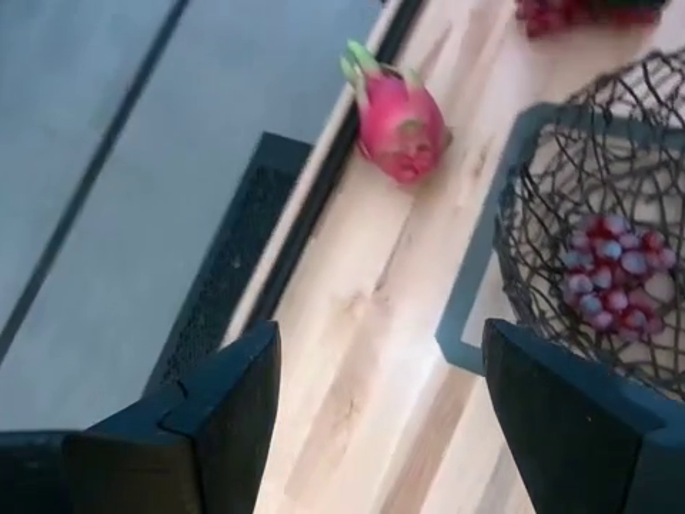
the depth at the spot at pixel [264, 344] (feet)? Just the number.
=> 0.3
Can you tell how far the spot at pixel [22, 150] is from the camera (feet)? Just the number.
=> 6.7
Let me know the depth of the spot at pixel [371, 424]. (in feet) Just the number.
=> 1.5
Estimate the distance between the camera and the spot at pixel [144, 266]. (in feet) Just the number.
=> 5.5
Estimate the distance between the camera and the spot at pixel [331, 43]. (in feet) Just the number.
=> 5.6
